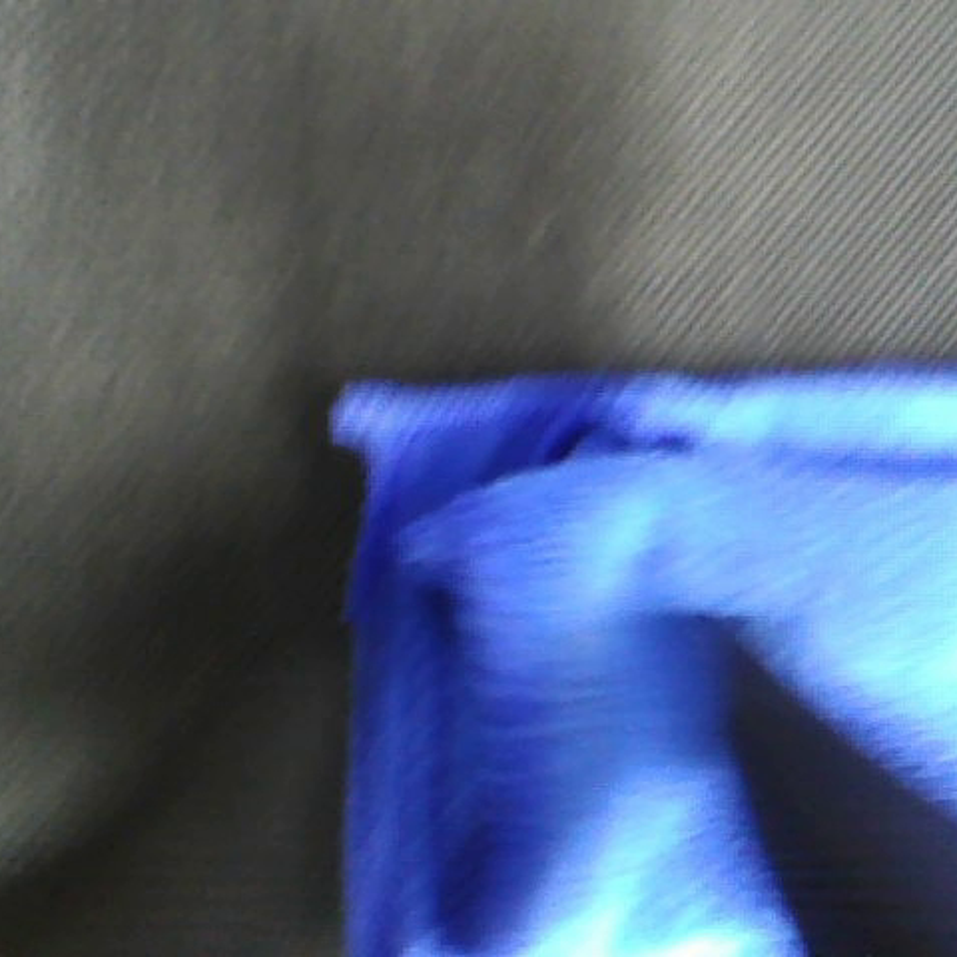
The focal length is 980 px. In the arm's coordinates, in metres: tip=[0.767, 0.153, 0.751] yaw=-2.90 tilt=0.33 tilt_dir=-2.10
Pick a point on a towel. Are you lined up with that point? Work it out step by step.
Towel: pixel (930, 547)
Spot straight below the gripper: (524, 693)
Offset right in the image ≈ 0.056 m
Offset up in the image ≈ 0.016 m
Image right, in the arm's axes = (cos(yaw), sin(yaw)) = (cos(-2.90), sin(-2.90)) = (-0.971, -0.239)
Image up, in the arm's axes = (-sin(yaw), cos(yaw)) = (0.239, -0.971)
Move = offset right * image right + offset up * image up = 0.056 * (-0.971, -0.239) + 0.016 * (0.239, -0.971) = (-0.051, -0.029) m
Goal = tip + move = (0.767, 0.153) + (-0.051, -0.029) = (0.716, 0.124) m
Length of the move = sqrt((-0.051)^2 + (-0.029)^2) = 0.059 m
Lined up (within 0.02 m)? 0.059 >= 0.02, so no
